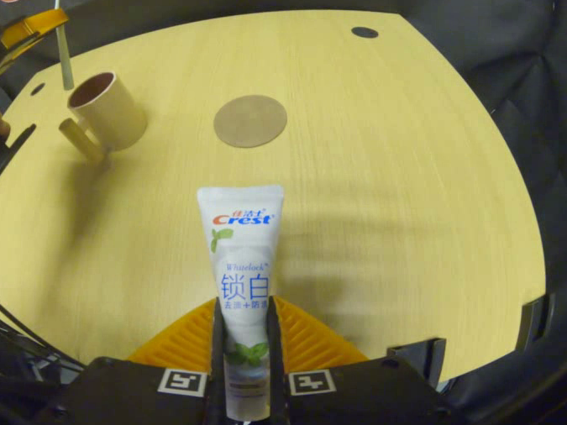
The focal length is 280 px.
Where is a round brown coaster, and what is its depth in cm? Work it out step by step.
Location: (250, 120)
Opposite edges: (213, 120), (287, 120)
Size in the image = 287 − 213 = 74 px
Physical size ≈ 9.5 cm
Distance from the camera = focal length × physical size / size in the image = 280 × 9.5 / 74 = 35.9 cm
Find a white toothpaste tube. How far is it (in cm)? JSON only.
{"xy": [241, 254], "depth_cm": 13.5}
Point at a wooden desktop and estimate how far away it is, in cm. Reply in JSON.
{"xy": [384, 191], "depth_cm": 26.2}
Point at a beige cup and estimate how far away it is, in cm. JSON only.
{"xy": [105, 112], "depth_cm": 30.0}
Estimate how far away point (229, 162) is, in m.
0.31
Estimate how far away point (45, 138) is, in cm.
43.4
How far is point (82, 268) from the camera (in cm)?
28.5
